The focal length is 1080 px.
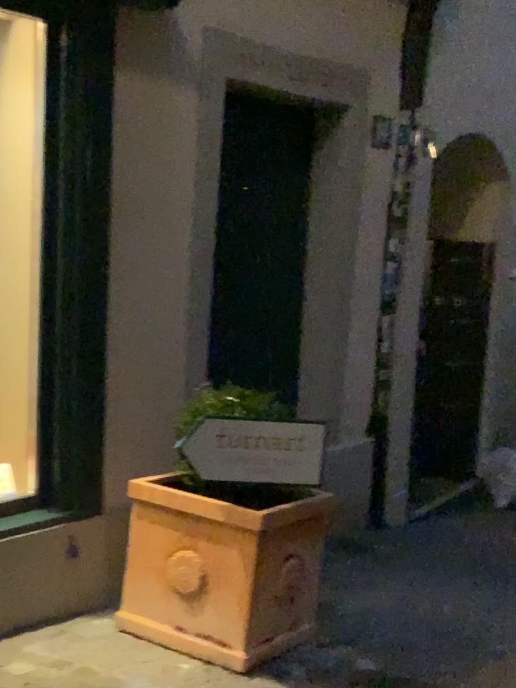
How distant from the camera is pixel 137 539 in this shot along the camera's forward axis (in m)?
3.84

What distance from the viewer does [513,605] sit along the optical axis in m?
4.74

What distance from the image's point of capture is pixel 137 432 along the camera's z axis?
14.3ft

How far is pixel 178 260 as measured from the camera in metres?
4.46

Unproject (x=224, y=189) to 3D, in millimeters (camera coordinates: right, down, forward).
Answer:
(-152, -683, 4804)

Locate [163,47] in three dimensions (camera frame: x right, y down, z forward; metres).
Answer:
(-0.37, -1.15, 4.23)

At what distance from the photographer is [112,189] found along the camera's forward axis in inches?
161

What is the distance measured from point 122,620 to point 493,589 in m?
1.90

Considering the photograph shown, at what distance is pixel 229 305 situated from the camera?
4998mm

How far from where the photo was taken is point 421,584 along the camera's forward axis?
16.2 feet

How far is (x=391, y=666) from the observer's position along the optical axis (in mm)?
3843

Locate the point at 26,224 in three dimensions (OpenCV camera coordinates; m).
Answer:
(-0.84, -0.44, 3.90)

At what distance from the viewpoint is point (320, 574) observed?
16.2 ft

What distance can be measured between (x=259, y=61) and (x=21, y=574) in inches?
95.2
